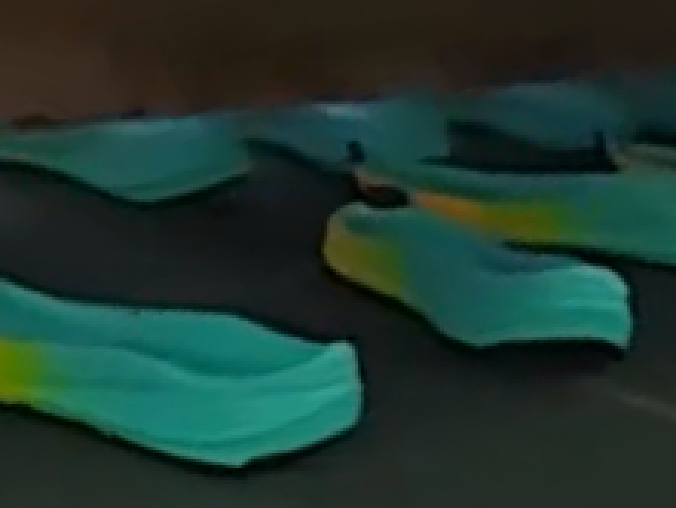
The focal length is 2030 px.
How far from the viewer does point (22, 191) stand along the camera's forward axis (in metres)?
1.086

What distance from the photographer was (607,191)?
1.171 meters

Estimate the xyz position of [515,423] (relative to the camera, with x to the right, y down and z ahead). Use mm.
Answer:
(66, 64, 772)

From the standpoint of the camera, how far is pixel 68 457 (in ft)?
2.308

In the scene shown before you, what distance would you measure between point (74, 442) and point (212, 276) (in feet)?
0.790

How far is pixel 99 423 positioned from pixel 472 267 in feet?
0.838

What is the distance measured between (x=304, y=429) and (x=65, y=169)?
0.450m

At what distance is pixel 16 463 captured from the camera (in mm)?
696

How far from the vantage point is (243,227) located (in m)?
1.079

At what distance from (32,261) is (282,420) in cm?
29.8

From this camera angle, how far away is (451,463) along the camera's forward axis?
29.02 inches

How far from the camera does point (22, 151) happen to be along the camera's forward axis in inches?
43.01

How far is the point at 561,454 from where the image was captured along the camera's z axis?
0.749m

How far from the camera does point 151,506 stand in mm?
668

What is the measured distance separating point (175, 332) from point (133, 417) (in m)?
0.040

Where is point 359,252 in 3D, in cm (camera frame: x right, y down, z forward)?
(1.0, -0.1, 97.5)

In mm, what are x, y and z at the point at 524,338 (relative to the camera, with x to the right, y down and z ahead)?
(78, 36, 872)

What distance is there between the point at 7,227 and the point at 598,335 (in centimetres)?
31.7
